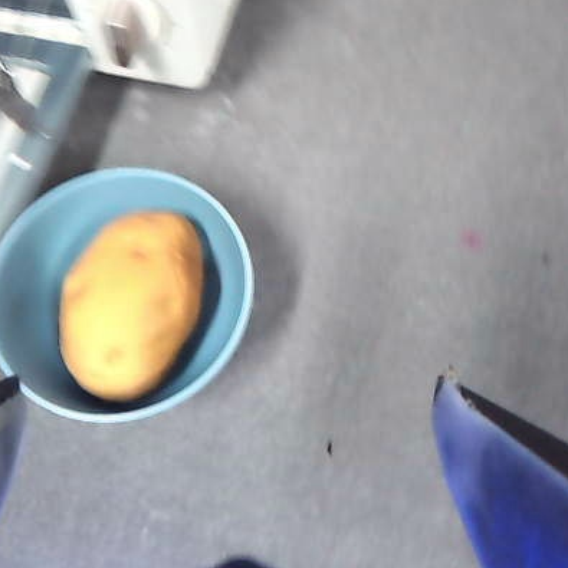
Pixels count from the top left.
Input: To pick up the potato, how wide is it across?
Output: Around 6.4 centimeters.
